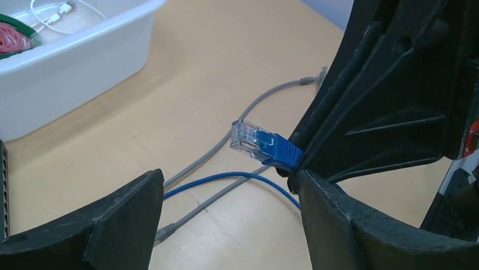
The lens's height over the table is 40 cm.
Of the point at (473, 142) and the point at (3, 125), the point at (473, 142) is higher.
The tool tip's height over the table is 27 cm.
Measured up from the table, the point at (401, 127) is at 30 cm.
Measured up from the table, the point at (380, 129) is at 30 cm.
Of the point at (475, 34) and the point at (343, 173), the point at (343, 173) is lower.
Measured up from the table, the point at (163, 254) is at 0 cm.
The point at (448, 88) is 33 cm above the table.
